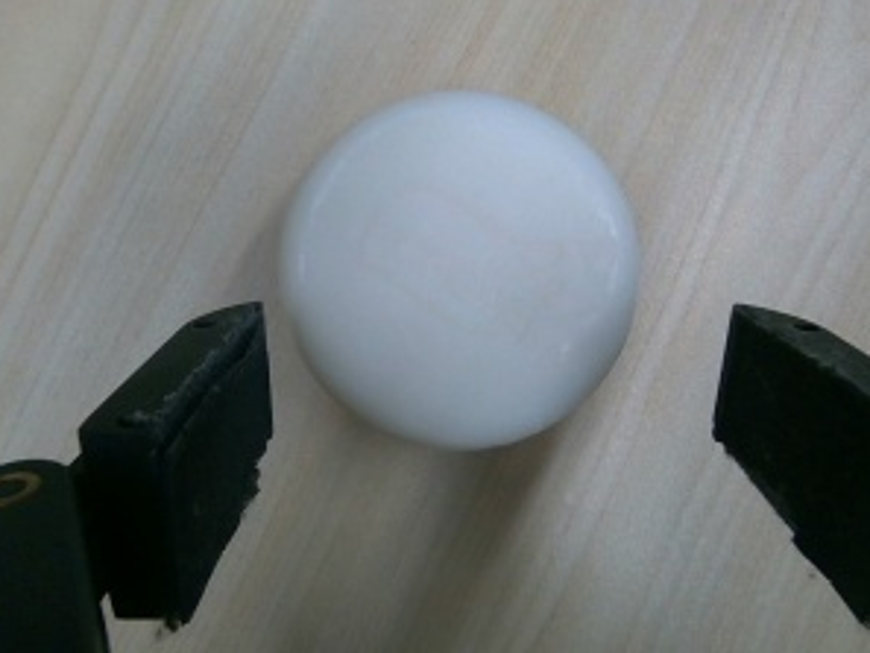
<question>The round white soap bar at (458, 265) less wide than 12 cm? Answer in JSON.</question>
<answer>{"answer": true}</answer>
